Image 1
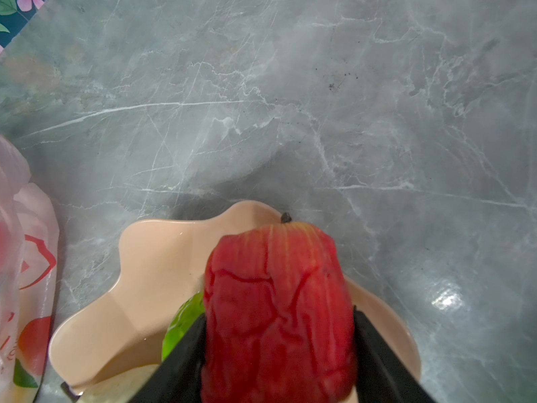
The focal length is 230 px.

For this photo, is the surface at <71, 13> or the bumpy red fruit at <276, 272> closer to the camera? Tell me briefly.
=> Looks like the bumpy red fruit at <276, 272>.
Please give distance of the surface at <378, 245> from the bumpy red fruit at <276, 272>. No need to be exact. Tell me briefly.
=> I get 13cm.
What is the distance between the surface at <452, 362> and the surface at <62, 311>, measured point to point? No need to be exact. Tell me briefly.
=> It comes to 38cm.
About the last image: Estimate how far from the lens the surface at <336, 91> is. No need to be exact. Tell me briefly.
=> Depth: 20cm.
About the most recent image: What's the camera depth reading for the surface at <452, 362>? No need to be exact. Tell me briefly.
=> It's roughly 15cm from the lens.
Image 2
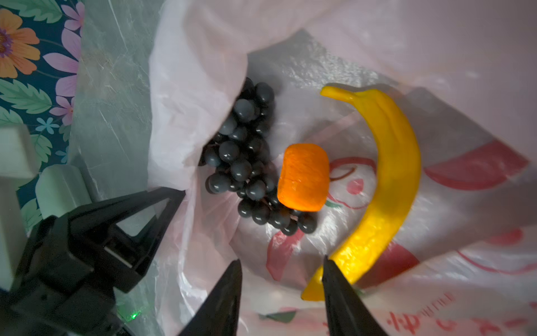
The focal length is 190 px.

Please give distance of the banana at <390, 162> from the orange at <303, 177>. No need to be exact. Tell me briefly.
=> approx 6cm
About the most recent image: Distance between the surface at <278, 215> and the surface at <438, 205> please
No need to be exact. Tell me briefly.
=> That's roughly 13cm.
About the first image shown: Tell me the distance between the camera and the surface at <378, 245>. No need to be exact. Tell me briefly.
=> That's 17cm.
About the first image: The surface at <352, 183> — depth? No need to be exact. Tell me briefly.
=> The depth is 19cm.
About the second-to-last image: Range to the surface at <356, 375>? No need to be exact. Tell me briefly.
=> About 8cm.
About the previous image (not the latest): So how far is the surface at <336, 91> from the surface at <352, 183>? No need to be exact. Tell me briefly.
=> Roughly 8cm.
